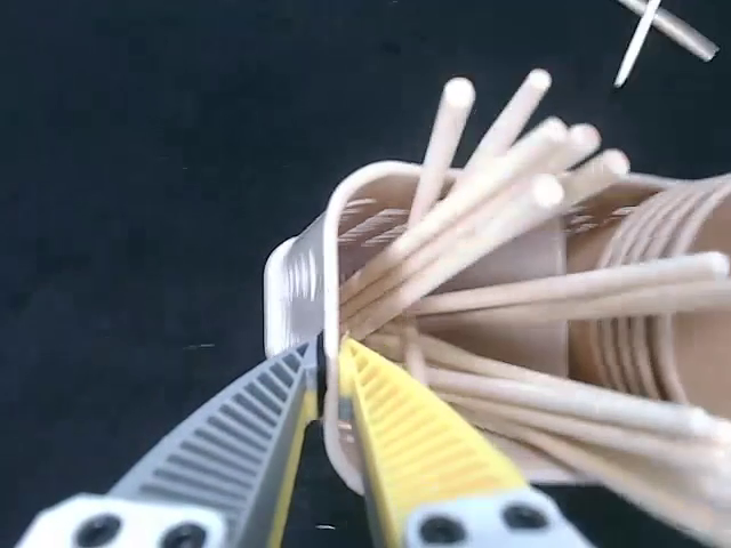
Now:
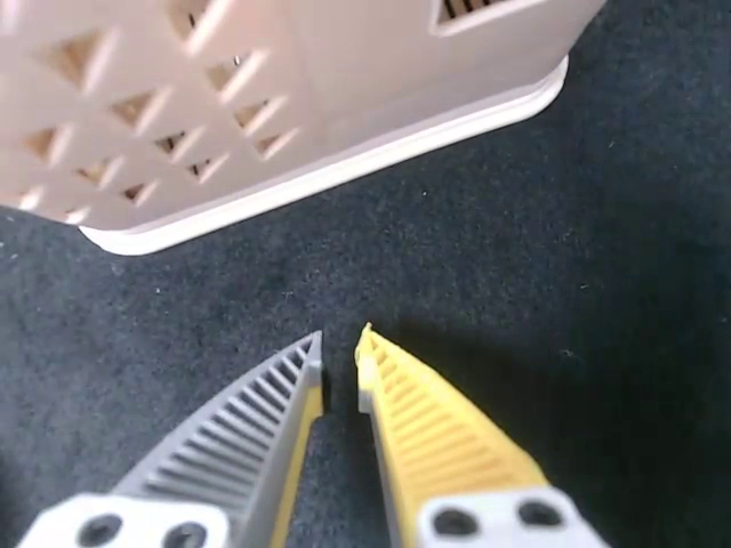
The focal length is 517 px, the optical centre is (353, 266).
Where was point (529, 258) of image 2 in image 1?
hidden
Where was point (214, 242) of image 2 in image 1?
hidden
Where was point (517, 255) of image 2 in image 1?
hidden
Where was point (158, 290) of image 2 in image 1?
hidden
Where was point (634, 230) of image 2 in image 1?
hidden
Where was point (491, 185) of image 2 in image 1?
hidden
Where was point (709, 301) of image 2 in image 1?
hidden
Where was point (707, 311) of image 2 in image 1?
hidden
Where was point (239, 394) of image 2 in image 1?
on the gripper
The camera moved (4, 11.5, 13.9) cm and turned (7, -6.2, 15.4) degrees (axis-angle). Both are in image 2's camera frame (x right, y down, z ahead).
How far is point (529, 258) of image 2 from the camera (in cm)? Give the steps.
Same point in image 1: hidden, so can't triangulate
Depth by eye ≈ 14.2 cm
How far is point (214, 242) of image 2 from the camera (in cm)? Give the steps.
Same point in image 1: hidden, so can't triangulate
Depth by eye ≈ 14.5 cm
